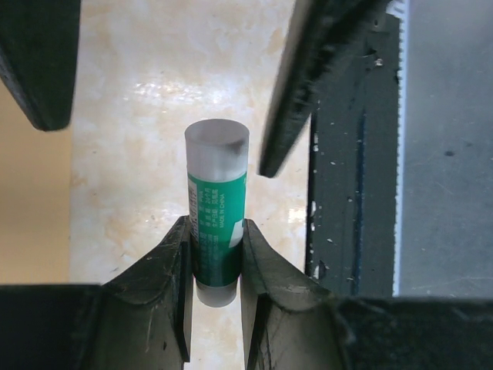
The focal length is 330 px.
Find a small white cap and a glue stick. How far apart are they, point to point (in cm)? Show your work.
Small white cap: at (216, 297), depth: about 12.8 cm
Glue stick: at (216, 136), depth: about 9.7 cm
Offset across the image: about 5.7 cm
Depth offset = 12.8 - 9.7 = 3.1 cm
Total distance = sqrt(offset across the image^2 + depth offset^2) = sqrt(5.7^2 + 3.1^2) = 6.5 cm
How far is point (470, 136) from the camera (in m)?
0.43
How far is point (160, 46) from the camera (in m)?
0.26
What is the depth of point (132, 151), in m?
0.25
